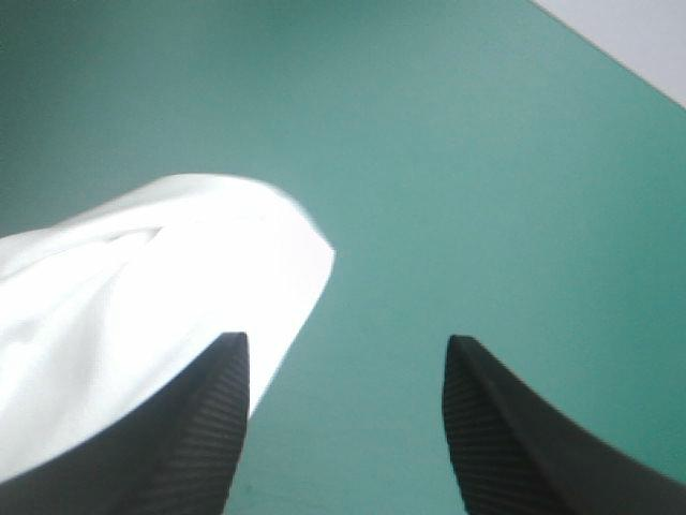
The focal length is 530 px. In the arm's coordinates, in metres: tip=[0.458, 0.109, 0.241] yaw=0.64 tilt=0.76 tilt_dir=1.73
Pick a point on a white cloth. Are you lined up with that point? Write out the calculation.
White cloth: at (118, 292)
Spot straight below the gripper: (212, 383)
Offset right in the image ≈ -0.048 m
Offset up in the image ≈ 0.036 m
Image right, in the arm's axes = (cos(yaw), sin(yaw)) = (cos(0.64), sin(0.64)) = (0.802, 0.597)
Image up, in the arm's axes = (-sin(yaw), cos(yaw)) = (-0.597, 0.802)
Move = offset right × image right + offset up × image up = -0.048 × (0.802, 0.597) + 0.036 × (-0.597, 0.802) = (-0.060, 0.000) m
New position = tip + move = (0.458, 0.109) + (-0.060, 0.000) = (0.398, 0.109) m
Distance to move = √((-0.060)² + 0.000²) = 0.060 m
Lined up (within 0.02 m)? 0.060 ≥ 0.02, so no
